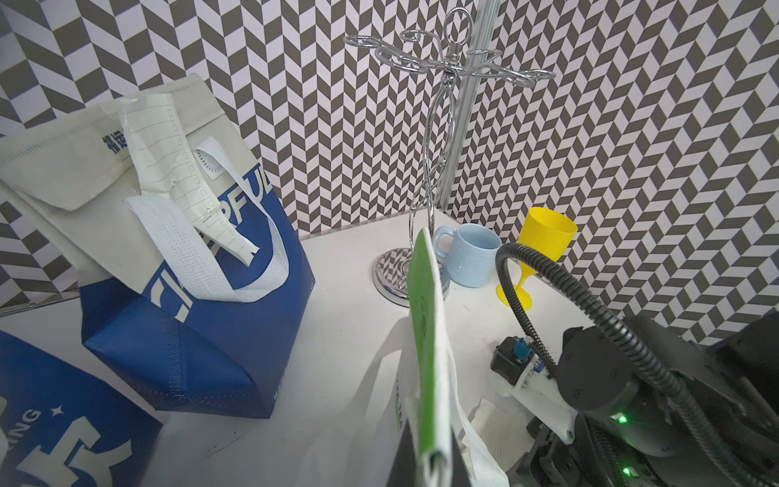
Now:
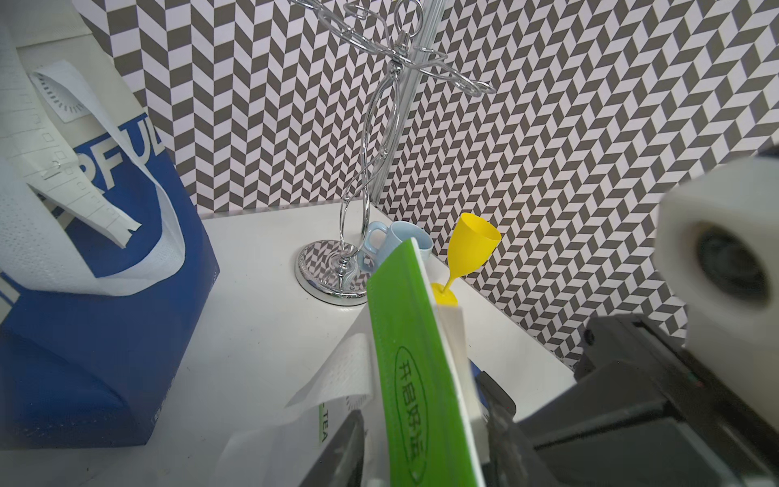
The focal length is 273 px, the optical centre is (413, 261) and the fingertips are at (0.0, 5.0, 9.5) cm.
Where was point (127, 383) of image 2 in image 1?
[255, 368]
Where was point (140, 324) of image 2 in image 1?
[262, 324]
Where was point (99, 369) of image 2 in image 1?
[238, 356]
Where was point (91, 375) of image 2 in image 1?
[234, 360]
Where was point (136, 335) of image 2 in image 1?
[259, 332]
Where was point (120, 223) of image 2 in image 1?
[246, 248]
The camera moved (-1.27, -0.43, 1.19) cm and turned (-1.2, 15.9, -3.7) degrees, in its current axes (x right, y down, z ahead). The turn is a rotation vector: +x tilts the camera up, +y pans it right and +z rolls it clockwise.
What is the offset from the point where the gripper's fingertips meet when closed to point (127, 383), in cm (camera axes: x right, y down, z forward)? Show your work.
In image 1: (255, 368)
Lens distortion: small
Without the rotation = (255, 368) rotated by (1.2, -15.9, 3.7) degrees = (124, 371)
Parallax in y = 371 - 383 = -12 px
Pixels from centre = 371 - 261 = 110 px
Depth = (focal length * move down - pixels from centre * move ahead) / parallax = (273 * (-0.43) - 110 * 1.19) / (-12) = (-117.39 - 130.9) / (-12) = -248.29 / (-12) = 20.7 cm
Right of the camera ~ -21.9 cm
Down from the camera ~ 8.6 cm
Offset = (right, down, depth) - fingertips = (-21.9, 8.6, 20.7) - (0.0, 5.0, 9.5) = (-21.9, 3.6, 11.2) cm
Between the fingers? no
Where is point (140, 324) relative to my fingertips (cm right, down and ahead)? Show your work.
In image 1: (262, 324)
Lens distortion: small
Without the rotation = (262, 324) rotated by (1.2, -15.9, 3.7) degrees = (138, 317)
Parallax in y = 317 - 324 = -7 px, too small to triangulate
Estimated depth ~ 22.4 cm
Right of the camera ~ -22.6 cm
Down from the camera ~ 4.9 cm
Offset = (right, down, depth) - fingertips = (-22.6, 4.9, 22.4) - (0.0, 5.0, 9.5) = (-22.6, -0.1, 12.9) cm
Between the fingers? no
